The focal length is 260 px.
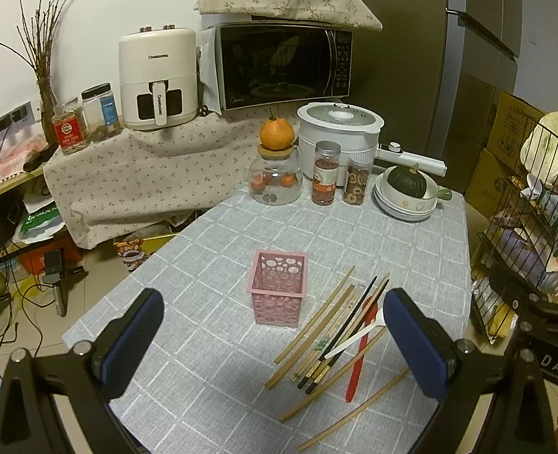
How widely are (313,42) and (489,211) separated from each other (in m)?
1.102

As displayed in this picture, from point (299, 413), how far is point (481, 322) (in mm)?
630

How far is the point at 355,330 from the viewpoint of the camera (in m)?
0.382

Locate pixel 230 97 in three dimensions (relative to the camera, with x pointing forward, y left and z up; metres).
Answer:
(0.644, 0.130, 0.350)

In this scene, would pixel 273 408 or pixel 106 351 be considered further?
pixel 273 408

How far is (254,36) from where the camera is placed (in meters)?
0.559

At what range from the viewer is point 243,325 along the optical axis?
397mm

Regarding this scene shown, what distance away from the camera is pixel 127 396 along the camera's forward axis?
28.1 centimetres

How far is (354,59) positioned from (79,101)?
102.5cm

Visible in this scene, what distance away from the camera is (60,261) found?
632 mm

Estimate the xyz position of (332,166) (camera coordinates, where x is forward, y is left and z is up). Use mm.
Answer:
(570, -121, 134)

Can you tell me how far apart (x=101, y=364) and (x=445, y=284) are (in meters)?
0.558

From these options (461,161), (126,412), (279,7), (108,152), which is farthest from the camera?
(461,161)

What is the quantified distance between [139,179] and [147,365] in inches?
21.40

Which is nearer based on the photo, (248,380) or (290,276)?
(248,380)

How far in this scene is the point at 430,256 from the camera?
50.5 centimetres

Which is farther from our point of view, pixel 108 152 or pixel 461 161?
pixel 461 161

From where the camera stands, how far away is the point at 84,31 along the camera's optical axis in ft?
1.656

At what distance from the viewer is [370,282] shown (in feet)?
1.521

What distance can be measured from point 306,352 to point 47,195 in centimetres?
88.7

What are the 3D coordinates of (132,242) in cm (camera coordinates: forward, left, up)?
(69.9, 43.8, -5.0)

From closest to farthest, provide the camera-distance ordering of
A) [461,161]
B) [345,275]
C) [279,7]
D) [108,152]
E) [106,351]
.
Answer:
[106,351] → [345,275] → [279,7] → [108,152] → [461,161]

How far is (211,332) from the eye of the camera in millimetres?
384
